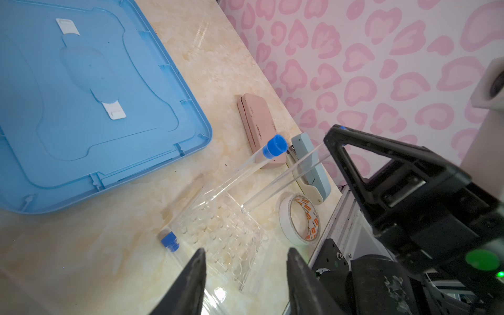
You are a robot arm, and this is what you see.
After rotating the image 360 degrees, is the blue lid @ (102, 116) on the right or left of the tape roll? left
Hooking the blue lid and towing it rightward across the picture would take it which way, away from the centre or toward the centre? toward the centre
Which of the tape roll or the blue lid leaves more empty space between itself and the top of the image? the tape roll
